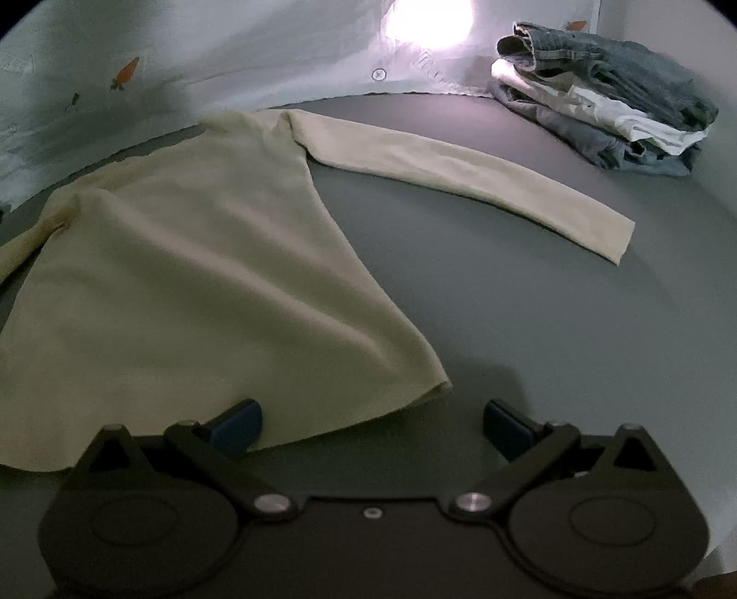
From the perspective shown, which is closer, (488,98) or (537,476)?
(537,476)

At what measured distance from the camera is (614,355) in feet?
0.569

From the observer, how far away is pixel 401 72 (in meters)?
0.499

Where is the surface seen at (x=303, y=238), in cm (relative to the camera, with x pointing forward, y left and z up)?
(24.0, 5.2, 5.7)

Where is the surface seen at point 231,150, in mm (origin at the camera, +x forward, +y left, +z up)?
(350, 173, 201)

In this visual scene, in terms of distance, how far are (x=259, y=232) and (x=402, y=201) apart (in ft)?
0.395

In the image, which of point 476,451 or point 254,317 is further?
point 254,317

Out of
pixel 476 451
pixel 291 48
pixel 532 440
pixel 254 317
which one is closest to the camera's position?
pixel 532 440

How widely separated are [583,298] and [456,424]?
0.430ft

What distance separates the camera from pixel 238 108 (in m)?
0.467

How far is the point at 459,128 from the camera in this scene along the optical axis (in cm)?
39.6

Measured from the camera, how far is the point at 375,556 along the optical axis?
0.142 feet

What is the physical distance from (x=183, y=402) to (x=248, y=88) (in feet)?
1.733

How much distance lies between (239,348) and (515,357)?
155 mm

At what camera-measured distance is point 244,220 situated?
10.06 inches

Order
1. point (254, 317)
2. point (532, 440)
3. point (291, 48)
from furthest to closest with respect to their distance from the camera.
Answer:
point (291, 48), point (254, 317), point (532, 440)

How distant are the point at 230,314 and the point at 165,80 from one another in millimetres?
495

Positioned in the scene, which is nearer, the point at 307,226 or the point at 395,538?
the point at 395,538

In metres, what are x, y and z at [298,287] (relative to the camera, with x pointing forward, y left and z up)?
(0.209, 0.048, 0.019)

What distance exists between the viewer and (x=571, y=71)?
298mm

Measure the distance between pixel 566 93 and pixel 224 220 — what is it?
438 mm

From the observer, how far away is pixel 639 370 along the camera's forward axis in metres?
0.165

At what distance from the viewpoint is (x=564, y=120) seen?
1.189ft
